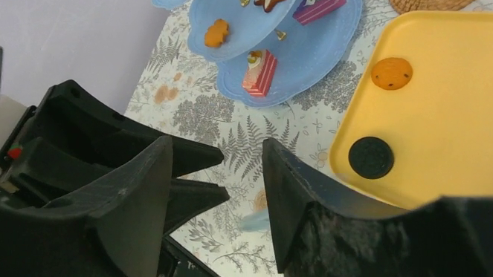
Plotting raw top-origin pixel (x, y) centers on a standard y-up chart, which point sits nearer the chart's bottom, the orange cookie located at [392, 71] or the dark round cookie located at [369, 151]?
The orange cookie

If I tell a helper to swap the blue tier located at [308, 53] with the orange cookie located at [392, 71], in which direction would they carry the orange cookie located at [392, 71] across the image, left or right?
Left

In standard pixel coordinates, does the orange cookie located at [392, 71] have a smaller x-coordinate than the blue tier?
No

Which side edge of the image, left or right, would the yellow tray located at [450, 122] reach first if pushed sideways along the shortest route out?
Right

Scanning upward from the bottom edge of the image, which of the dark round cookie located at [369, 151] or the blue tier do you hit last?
The blue tier

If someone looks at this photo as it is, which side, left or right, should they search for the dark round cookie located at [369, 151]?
Right

